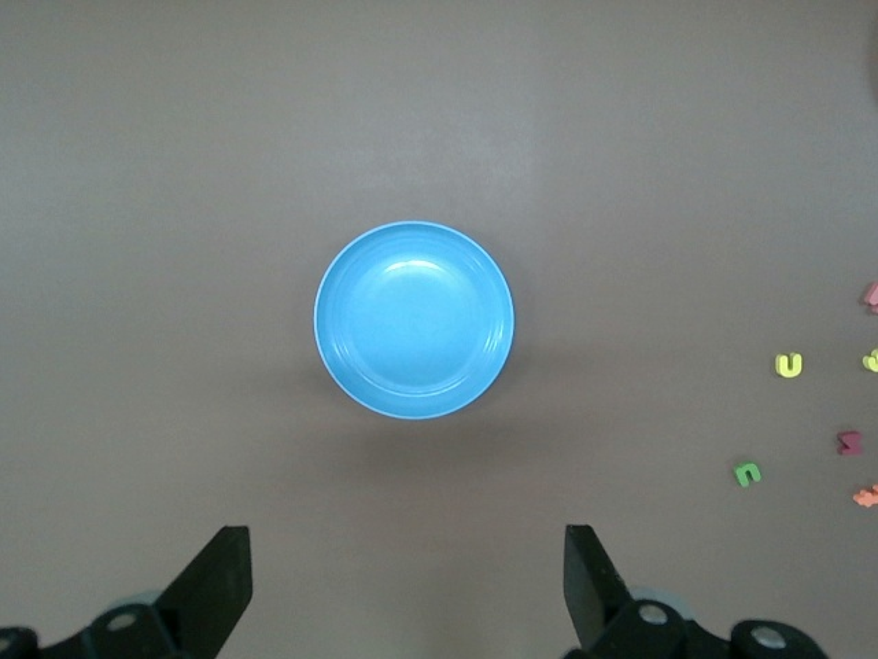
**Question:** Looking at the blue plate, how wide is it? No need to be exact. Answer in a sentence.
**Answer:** The blue plate is roughly 20cm across.

